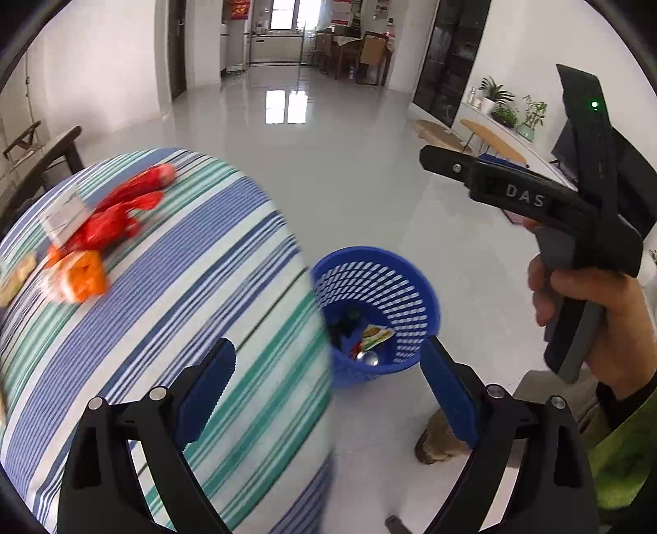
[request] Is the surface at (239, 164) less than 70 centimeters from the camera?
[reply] no
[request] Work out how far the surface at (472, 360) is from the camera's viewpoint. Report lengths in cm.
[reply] 64.1 centimeters
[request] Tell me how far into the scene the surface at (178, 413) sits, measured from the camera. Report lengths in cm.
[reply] 5.7 centimeters
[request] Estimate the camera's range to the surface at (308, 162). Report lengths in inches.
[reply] 46.3 inches
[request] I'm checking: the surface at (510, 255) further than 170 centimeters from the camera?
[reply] no
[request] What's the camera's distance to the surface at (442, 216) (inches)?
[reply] 41.0 inches
